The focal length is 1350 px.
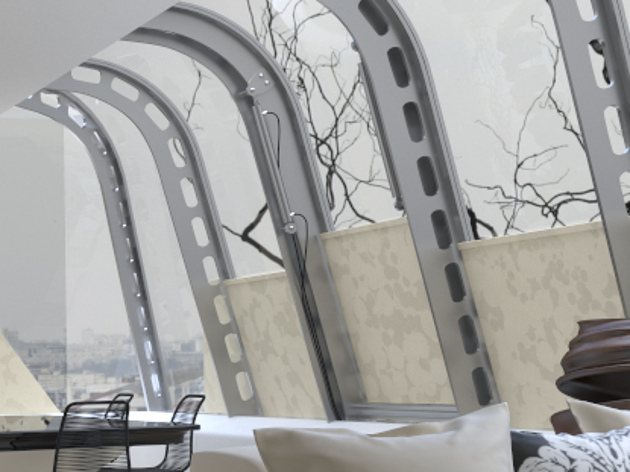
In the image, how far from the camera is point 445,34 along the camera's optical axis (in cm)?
702

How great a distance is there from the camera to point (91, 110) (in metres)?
10.9

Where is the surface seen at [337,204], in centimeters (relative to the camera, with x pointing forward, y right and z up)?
(842, 14, 19)

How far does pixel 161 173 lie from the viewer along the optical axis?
389 inches

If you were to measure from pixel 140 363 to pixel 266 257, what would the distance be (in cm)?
250

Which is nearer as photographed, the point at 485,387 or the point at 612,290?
the point at 612,290

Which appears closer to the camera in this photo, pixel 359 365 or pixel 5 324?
pixel 359 365

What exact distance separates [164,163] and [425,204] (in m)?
3.16

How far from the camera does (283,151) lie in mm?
8529

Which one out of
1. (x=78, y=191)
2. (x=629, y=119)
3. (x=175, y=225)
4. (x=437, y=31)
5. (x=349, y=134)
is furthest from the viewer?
(x=78, y=191)

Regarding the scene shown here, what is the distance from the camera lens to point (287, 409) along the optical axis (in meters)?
9.65

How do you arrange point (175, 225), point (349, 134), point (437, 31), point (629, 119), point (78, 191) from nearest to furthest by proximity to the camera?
point (629, 119) → point (437, 31) → point (349, 134) → point (175, 225) → point (78, 191)

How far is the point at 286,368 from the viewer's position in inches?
373

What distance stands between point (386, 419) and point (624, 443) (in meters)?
5.18

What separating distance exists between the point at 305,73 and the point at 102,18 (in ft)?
4.92

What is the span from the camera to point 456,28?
22.7 ft

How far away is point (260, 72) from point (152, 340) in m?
3.86

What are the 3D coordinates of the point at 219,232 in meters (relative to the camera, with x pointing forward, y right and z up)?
(9.98, -0.70, 0.02)

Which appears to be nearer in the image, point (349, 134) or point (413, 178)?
point (413, 178)

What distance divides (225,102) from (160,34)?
3.51 feet

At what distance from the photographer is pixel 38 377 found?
11.5 m

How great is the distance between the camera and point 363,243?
814 centimetres

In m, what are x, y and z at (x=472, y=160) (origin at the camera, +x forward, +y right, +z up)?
(7.10, 0.83, 0.40)
